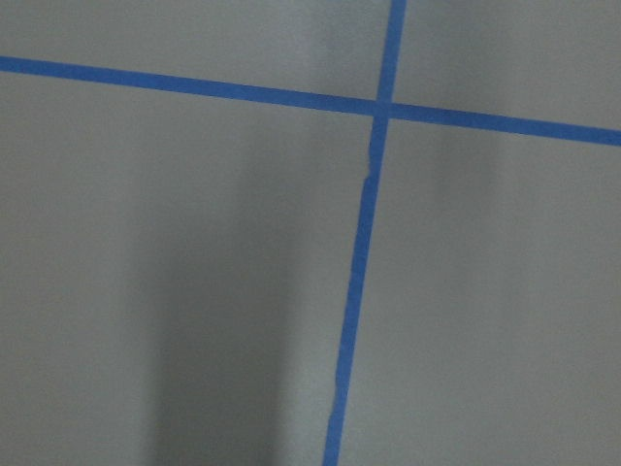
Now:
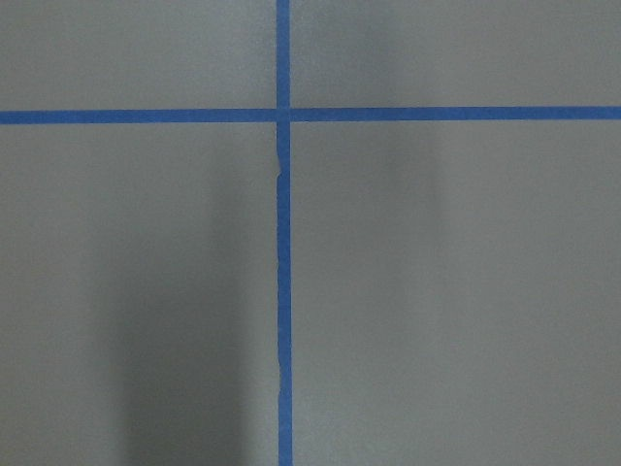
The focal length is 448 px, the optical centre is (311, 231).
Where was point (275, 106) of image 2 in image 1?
[375, 98]
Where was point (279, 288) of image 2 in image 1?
[350, 297]
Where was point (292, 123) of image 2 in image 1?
[391, 120]
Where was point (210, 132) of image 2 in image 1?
[299, 117]
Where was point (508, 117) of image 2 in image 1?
out of view
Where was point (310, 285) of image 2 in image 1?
[383, 299]
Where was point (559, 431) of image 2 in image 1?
out of view
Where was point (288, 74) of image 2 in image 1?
[394, 63]
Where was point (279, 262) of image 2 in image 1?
[354, 269]
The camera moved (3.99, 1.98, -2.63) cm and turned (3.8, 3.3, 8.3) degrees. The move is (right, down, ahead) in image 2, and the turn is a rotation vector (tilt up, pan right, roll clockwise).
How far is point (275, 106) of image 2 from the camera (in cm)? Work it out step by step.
Same point in image 1: (375, 98)
Lens distortion: small
Without the rotation = (375, 98) rotated by (-3.8, -3.3, -8.3) degrees = (331, 125)
Parallax in x = 331 − 275 = 56 px
Pixels from centre = 331 − 311 = 20 px
Depth = (focal length × move right − pixels from centre × move ahead) ÷ parallax = (448 × 3.99 − 20 × (-2.63)) ÷ 56 = (1787.52 − (-52.6)) ÷ 56 = 1840.12 ÷ 56 = 32.9 cm
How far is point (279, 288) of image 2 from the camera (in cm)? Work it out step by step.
Same point in image 1: (350, 297)
Lens distortion: small
Without the rotation = (350, 297) rotated by (-3.8, -3.3, -8.3) degrees = (336, 323)
Parallax in x = 336 − 279 = 57 px
Pixels from centre = 336 − 311 = 25 px
Depth = (focal length × move right − pixels from centre × move ahead) ÷ parallax = (448 × 3.99 − 25 × (-2.63)) ÷ 57 = (1787.52 − (-65.75)) ÷ 57 = 1853.27 ÷ 57 = 32.5 cm
